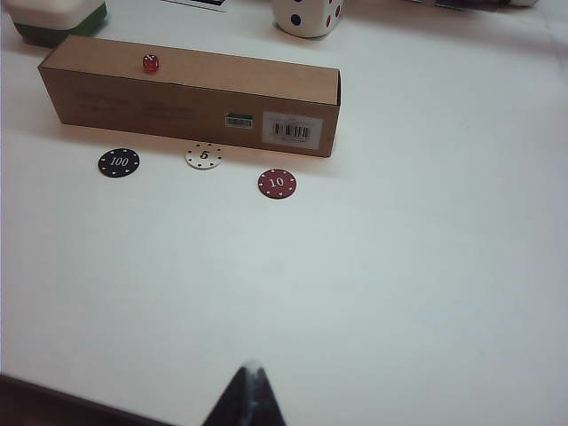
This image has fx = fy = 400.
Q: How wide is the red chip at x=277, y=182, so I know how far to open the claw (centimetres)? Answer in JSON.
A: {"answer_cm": 3.8}
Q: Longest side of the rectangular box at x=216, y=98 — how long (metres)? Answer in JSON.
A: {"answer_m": 0.289}
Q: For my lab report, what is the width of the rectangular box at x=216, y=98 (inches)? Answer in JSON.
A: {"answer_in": 3.5}
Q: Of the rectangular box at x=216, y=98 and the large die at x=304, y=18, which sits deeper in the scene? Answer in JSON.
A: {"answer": "large die"}
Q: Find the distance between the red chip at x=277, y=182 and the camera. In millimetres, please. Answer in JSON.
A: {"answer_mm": 405}
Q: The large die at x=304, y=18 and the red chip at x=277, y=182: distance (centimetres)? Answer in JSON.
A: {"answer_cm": 29.0}
